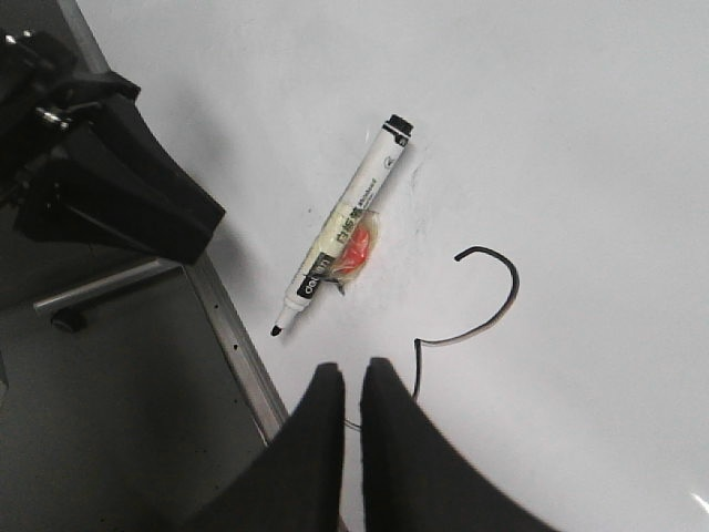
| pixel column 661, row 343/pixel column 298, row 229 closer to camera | pixel column 661, row 343 |
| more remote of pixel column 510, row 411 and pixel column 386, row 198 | pixel column 386, row 198 |
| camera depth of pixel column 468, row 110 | 28.0 centimetres |
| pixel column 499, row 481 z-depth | 24.4 centimetres |
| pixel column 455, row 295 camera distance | 26.8 centimetres |
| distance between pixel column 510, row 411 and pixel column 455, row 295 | 5.9 centimetres |
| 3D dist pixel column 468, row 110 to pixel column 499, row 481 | 17.9 centimetres |
